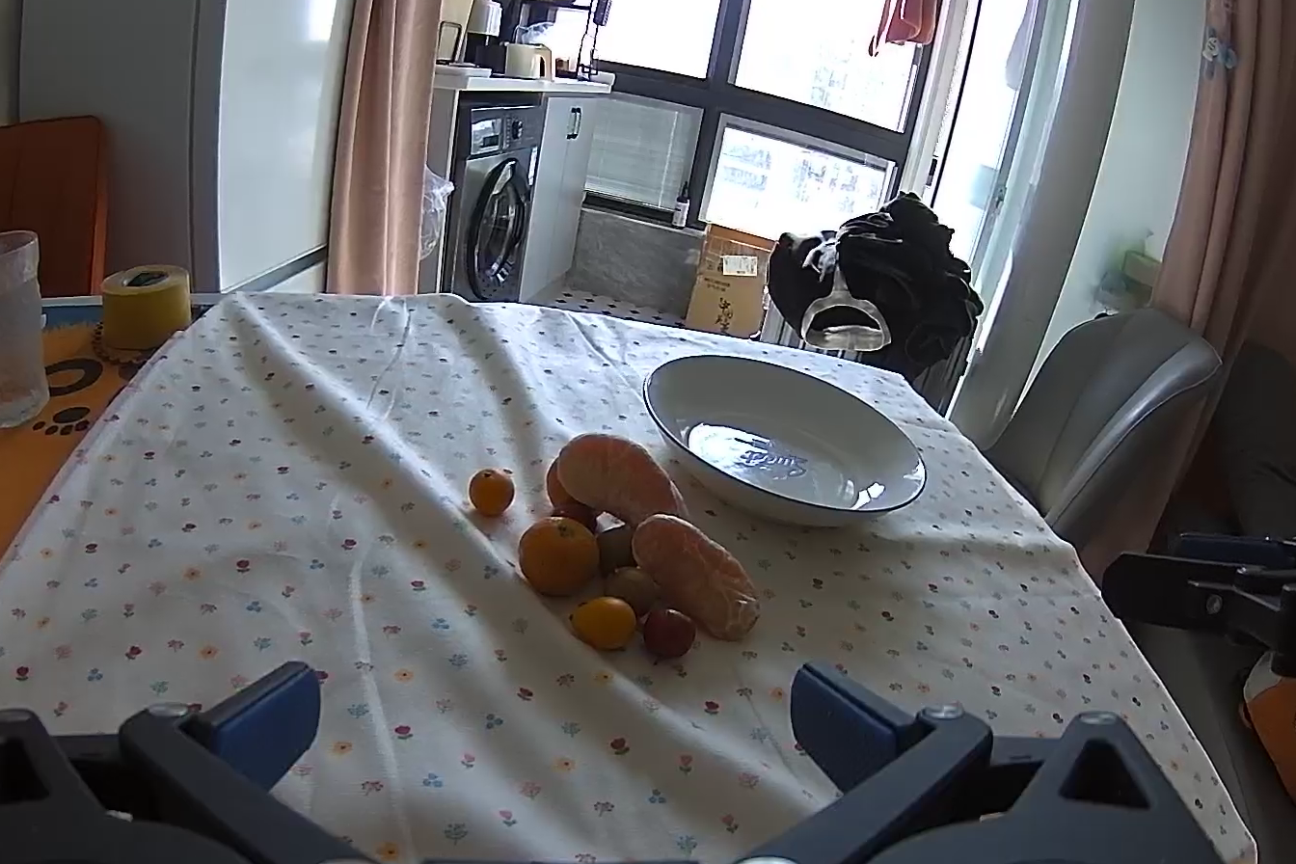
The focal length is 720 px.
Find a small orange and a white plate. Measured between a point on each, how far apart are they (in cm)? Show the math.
Small orange: at (557, 553), depth ≈ 33.8 cm
White plate: at (777, 440), depth ≈ 51.7 cm
Difference across the image ≈ 17.7 cm
Depth difference = 51.7 - 33.8 = 17.9 cm
Distance = √(difference across the image² + depth difference²) = √(17.7² + 17.9²) = 25.2 cm
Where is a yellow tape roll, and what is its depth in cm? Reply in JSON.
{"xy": [145, 305], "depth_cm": 49.6}
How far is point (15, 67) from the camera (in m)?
0.839
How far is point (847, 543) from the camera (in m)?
0.428
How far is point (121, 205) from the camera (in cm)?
93.5
